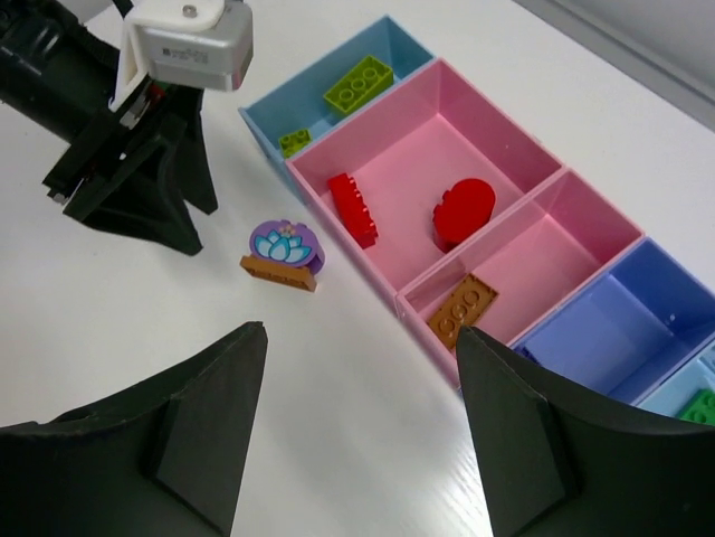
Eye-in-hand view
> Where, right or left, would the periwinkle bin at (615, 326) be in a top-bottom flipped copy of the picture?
right
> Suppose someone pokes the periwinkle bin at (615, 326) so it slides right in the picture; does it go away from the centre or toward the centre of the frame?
away from the centre
